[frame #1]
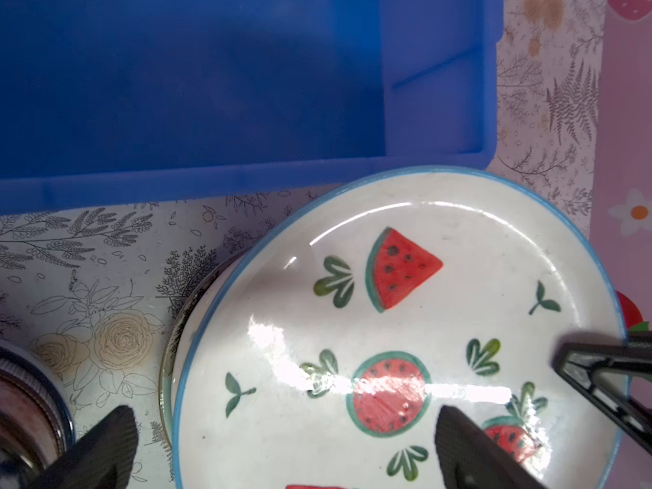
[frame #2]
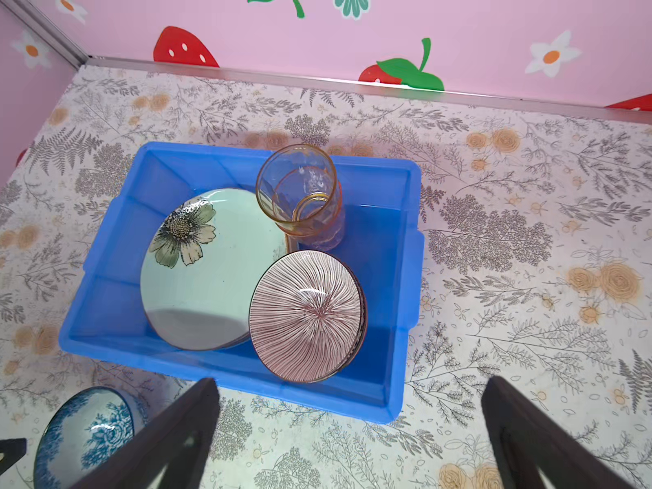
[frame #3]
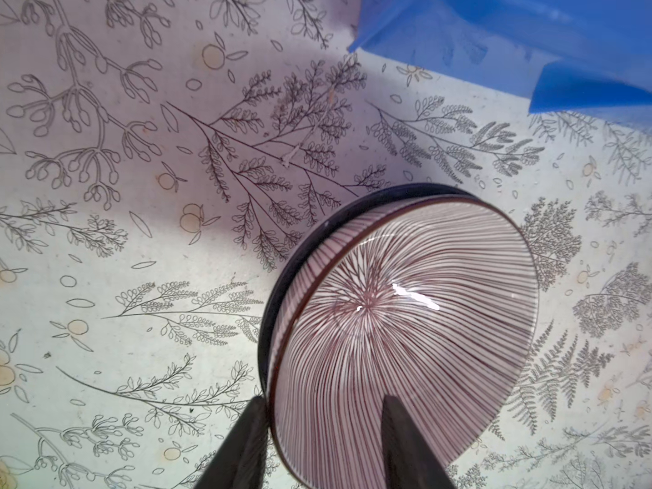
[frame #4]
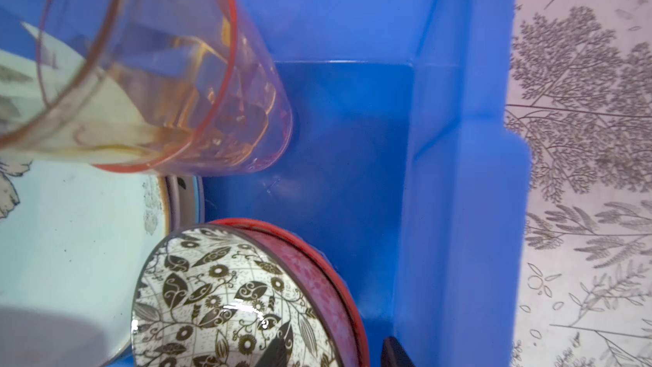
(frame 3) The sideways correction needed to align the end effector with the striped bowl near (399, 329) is 0.037 m right.
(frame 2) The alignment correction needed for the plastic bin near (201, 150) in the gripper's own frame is 0.185 m left and 0.024 m up.
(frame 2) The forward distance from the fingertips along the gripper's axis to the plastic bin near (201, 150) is 0.299 m.
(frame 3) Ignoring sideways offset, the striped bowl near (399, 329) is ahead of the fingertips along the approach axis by 0.053 m.
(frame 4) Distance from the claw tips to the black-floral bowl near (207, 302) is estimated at 0.089 m.
